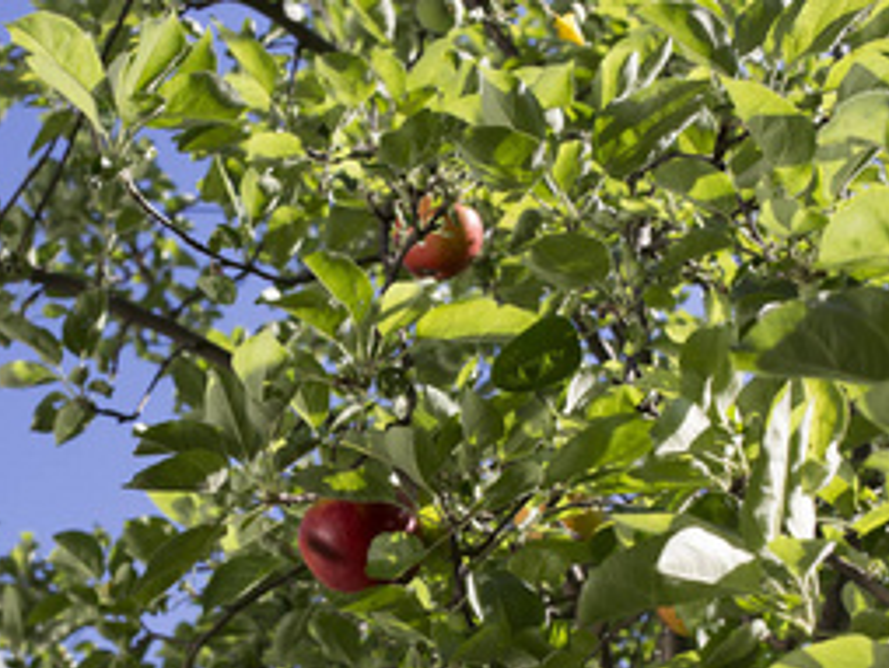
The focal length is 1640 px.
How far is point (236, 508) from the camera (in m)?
0.970
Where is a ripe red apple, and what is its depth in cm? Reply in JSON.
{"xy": [348, 540], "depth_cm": 102.4}
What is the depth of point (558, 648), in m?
0.935
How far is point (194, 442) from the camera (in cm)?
91.7
